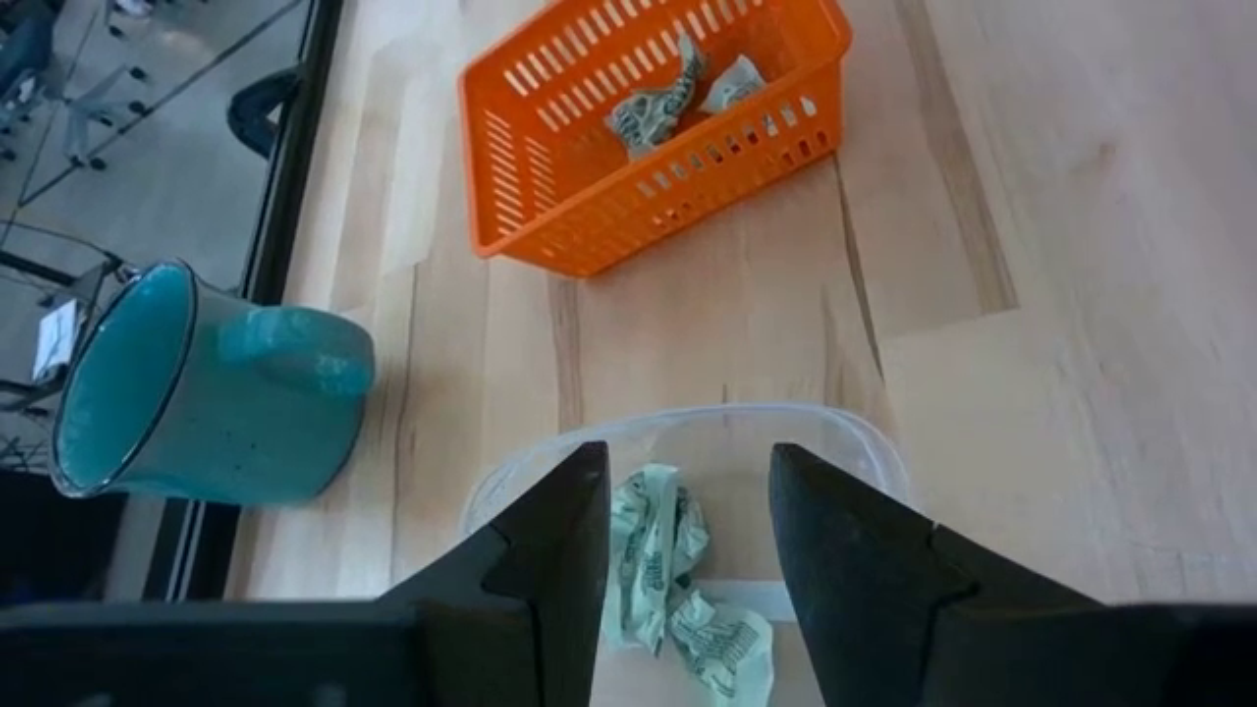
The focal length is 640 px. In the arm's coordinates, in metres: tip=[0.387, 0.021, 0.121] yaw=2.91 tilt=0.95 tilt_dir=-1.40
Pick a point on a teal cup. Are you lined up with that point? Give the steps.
Teal cup: pixel (220, 383)
Going straight down, the gripper lands at: (845, 572)
Gap right in the image ≈ -0.231 m
Gap up in the image ≈ 0.084 m
Image right, in the arm's axes = (cos(yaw), sin(yaw)) = (cos(2.91), sin(2.91)) = (-0.973, 0.230)
Image up, in the arm's axes = (-sin(yaw), cos(yaw)) = (-0.230, -0.973)
Move = gap right × image right + gap up × image up = -0.231 × (-0.973, 0.230) + 0.084 × (-0.230, -0.973) = (0.205, -0.135) m
New position = tip + move = (0.387, 0.021) + (0.205, -0.135) = (0.592, -0.114) m
Length of the move = √(0.205² + (-0.135)²) = 0.245 m
Lined up (within 0.02 m)? 0.245 ≥ 0.02, so no
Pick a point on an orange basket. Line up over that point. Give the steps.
Orange basket: pixel (574, 207)
Going straight down, the gripper lands at: (845, 572)
Gap right in the image ≈ -0.062 m
Gap up in the image ≈ 0.123 m
Image right, in the arm's axes = (cos(yaw), sin(yaw)) = (cos(2.91), sin(2.91)) = (-0.973, 0.230)
Image up, in the arm's axes = (-sin(yaw), cos(yaw)) = (-0.230, -0.973)
Move = gap right × image right + gap up × image up = -0.062 × (-0.973, 0.230) + 0.123 × (-0.230, -0.973) = (0.032, -0.134) m
New position = tip + move = (0.387, 0.021) + (0.032, -0.134) = (0.419, -0.113) m
Length of the move = √(0.032² + (-0.134)²) = 0.138 m
Lined up before moving (within 0.02 m)? 0.138 ≥ 0.02, so no
